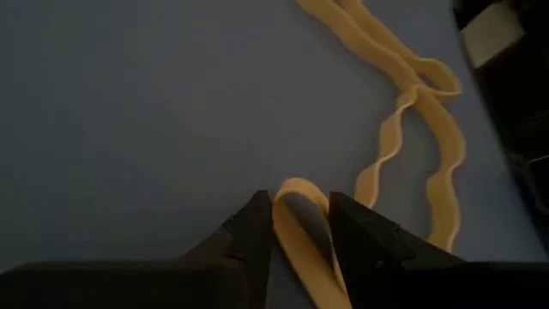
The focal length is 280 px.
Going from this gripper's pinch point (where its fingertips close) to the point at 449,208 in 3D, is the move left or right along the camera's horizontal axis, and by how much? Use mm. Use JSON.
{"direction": "right", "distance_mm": 86}

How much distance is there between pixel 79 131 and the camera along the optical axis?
0.10 metres

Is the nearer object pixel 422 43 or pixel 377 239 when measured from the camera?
pixel 377 239

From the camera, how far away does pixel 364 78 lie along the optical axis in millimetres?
196

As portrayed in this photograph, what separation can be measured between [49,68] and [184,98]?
52 mm

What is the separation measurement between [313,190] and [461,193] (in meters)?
0.14

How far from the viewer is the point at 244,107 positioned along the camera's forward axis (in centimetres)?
14.2

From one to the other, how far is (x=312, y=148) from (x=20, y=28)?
0.14m

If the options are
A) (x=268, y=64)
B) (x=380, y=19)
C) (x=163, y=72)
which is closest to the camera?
(x=163, y=72)

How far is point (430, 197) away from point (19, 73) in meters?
0.21

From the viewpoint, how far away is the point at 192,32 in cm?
14.7

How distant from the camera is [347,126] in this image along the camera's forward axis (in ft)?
0.55

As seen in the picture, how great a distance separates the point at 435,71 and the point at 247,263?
9.08 inches

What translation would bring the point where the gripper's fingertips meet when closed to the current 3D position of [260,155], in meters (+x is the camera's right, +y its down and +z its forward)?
(-0.018, -0.020, 0.025)

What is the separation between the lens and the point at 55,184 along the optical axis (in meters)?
0.09

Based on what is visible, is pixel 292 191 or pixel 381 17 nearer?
pixel 292 191

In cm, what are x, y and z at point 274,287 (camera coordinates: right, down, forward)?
(-0.1, 5.2, 11.0)

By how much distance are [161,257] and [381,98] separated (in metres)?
0.17

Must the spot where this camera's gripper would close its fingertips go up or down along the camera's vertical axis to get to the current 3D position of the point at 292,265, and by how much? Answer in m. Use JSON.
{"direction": "down", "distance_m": 0.025}

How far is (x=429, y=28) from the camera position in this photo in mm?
280

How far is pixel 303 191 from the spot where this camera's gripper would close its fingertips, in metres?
0.008

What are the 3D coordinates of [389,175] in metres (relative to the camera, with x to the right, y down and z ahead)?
(0.068, 0.011, 0.168)

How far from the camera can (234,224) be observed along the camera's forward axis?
7.5 centimetres

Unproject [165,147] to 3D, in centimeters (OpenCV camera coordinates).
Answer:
(-4.7, -0.4, 11.6)

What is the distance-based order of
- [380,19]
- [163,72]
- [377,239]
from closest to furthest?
[377,239], [163,72], [380,19]

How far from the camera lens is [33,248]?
3.37 inches

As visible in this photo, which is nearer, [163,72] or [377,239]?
[377,239]
